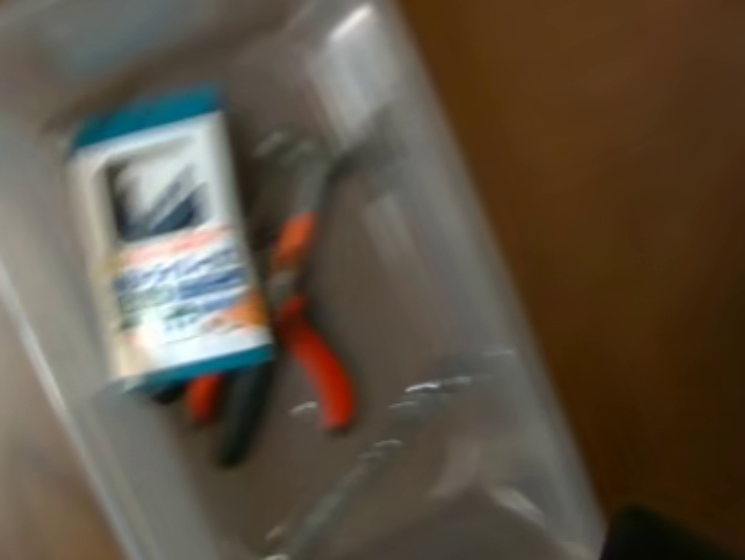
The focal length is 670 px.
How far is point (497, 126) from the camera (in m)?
0.368
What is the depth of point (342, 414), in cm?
36.6
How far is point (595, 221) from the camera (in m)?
0.372
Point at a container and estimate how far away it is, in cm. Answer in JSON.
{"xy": [453, 556], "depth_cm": 38.4}
